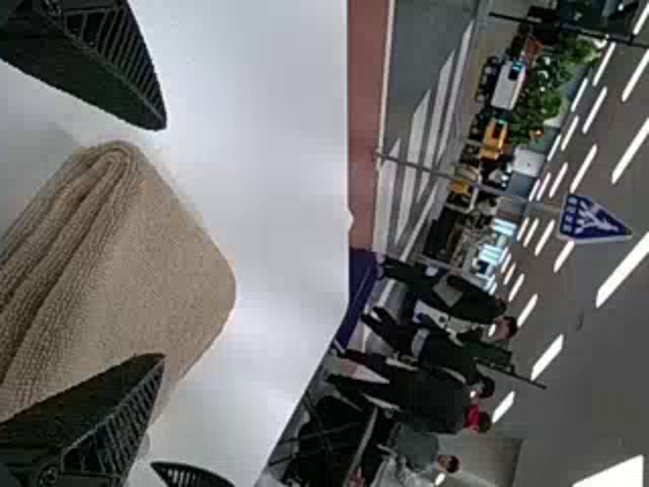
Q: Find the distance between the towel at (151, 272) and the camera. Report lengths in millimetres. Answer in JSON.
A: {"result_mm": 283}
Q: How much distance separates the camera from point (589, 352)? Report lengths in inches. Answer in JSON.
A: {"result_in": 185.2}
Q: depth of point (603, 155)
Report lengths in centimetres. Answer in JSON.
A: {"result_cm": 635.7}
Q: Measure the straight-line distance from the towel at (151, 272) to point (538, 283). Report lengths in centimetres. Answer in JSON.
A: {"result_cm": 794.7}
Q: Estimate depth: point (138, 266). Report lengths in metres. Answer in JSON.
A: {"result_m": 0.270}
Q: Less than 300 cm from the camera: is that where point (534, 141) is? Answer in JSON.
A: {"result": false}
